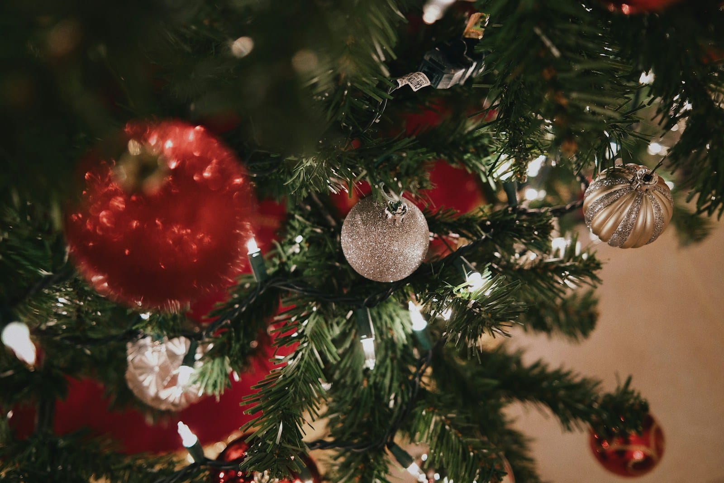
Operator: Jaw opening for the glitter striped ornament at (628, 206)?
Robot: 6.0 cm
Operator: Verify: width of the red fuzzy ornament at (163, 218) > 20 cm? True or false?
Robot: false
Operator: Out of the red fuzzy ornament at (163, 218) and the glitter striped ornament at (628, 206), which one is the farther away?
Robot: the glitter striped ornament
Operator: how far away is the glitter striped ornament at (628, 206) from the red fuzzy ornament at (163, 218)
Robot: 28.8 cm
